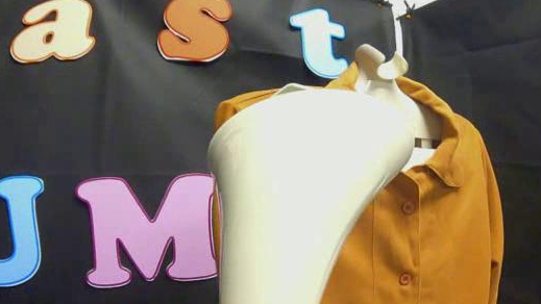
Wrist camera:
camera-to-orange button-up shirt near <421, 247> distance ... 14.7 inches
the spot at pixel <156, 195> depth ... 31.8 inches
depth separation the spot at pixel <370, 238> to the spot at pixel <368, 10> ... 34.9 inches
